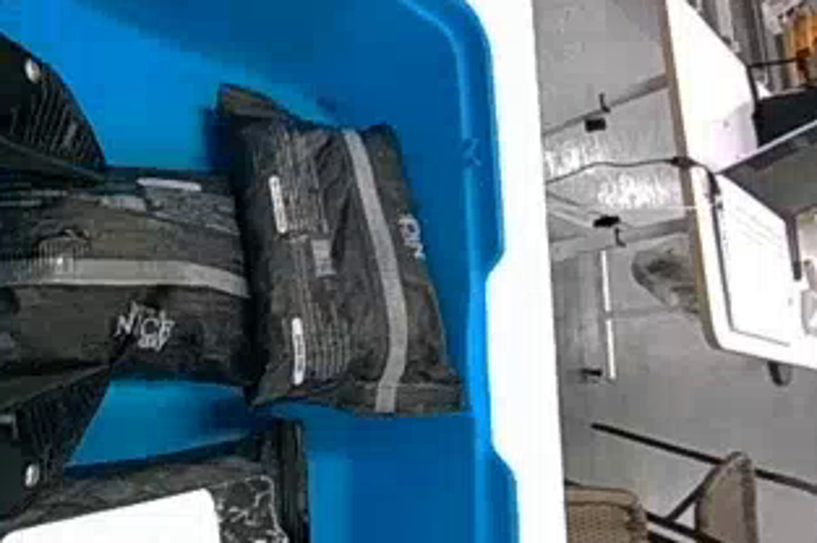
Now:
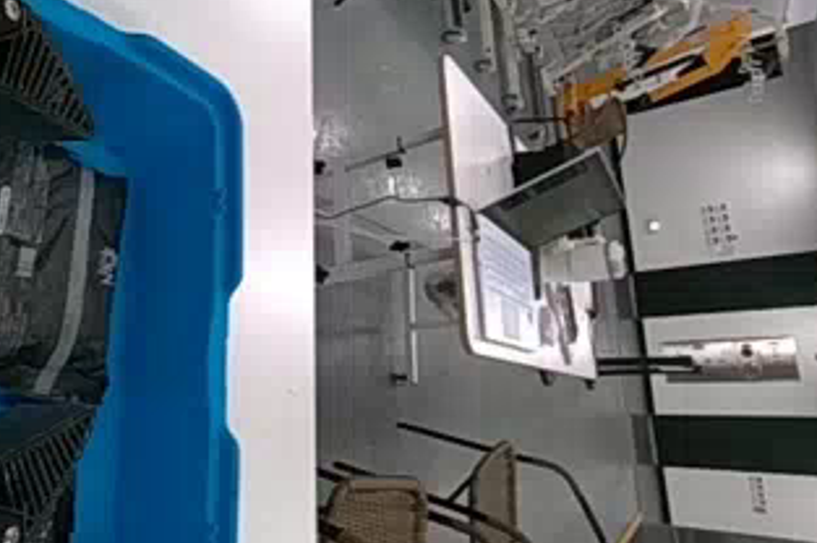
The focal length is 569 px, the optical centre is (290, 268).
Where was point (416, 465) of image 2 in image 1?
[617, 475]
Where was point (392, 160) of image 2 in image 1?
[594, 121]
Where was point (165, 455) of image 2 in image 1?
[413, 477]
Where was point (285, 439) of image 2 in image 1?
[528, 453]
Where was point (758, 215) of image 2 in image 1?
out of view
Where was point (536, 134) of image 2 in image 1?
[756, 84]
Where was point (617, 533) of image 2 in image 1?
out of view
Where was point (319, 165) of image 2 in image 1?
hidden
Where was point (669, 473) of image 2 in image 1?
out of view
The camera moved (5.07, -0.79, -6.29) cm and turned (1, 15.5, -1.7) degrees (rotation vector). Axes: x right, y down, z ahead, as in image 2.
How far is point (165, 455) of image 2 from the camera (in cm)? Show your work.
Same point in image 1: (413, 477)
Lens distortion: small
Without the rotation = (413, 477) rotated by (-1, -15.5, 1.7) degrees = (251, 485)
Parallax in x = 251 - 165 = 86 px
Pixels from centre = 251 - 290 = -39 px
Depth = (focal length · move right - pixels from centre · move ahead) / parallax = (569 · 5.07 - (-39) · (-6.29)) / 86 = (2884.83 - 245.31) / 86 = 2639.52 / 86 = 30.7 cm
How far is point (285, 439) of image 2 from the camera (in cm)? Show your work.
Same point in image 1: (528, 453)
Lens distortion: small
Without the rotation = (528, 453) rotated by (-1, -15.5, 1.7) degrees = (357, 455)
Parallax in x = 357 - 285 = 72 px
Pixels from centre = 357 - 290 = 67 px
Depth = (focal length · move right - pixels from centre · move ahead) / parallax = (569 · 5.07 - 67 · (-6.29)) / 72 = (2884.83 - (-421.43)) / 72 = 3306.26 / 72 = 45.9 cm
